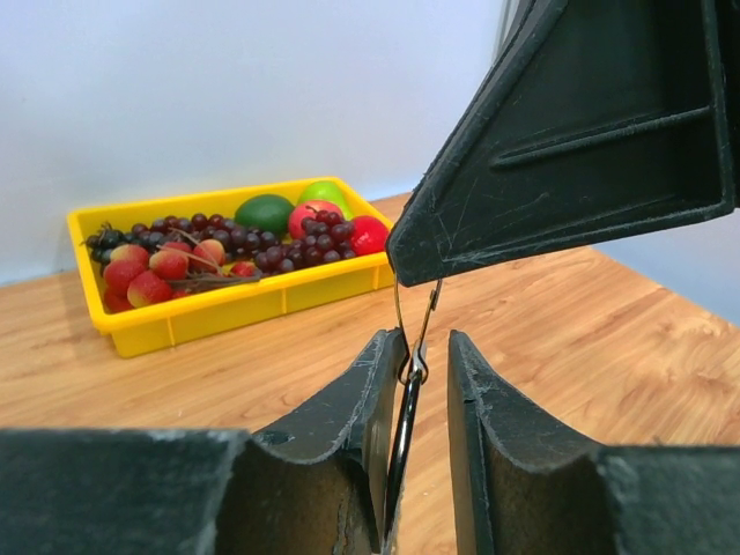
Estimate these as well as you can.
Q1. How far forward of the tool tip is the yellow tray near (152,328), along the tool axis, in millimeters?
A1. Roughly 198 millimeters ahead of the tips.

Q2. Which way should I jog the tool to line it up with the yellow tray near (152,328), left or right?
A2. left

